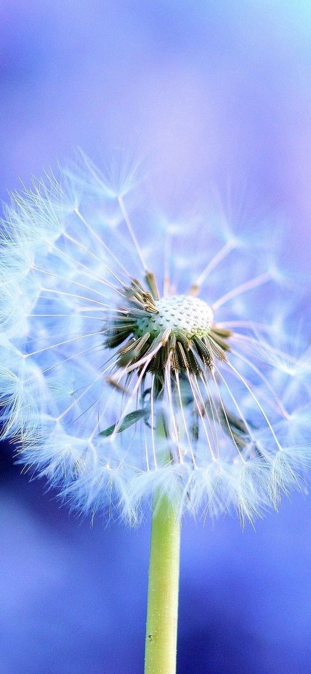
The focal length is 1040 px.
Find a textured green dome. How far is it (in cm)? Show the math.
Pixel: (177, 317)
Edges: (137, 321), (212, 313)
Size in the image = sqrt((212 - 137)^2 + (321 - 313)^2) = 75 px
Actual size ≈ 1.1 cm
Depth = focal length * actual size / size in the image = 1040 * 1.1 / 75 = 15.3 cm
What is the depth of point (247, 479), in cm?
14.3
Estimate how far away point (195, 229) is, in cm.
16.6
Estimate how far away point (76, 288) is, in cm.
15.7
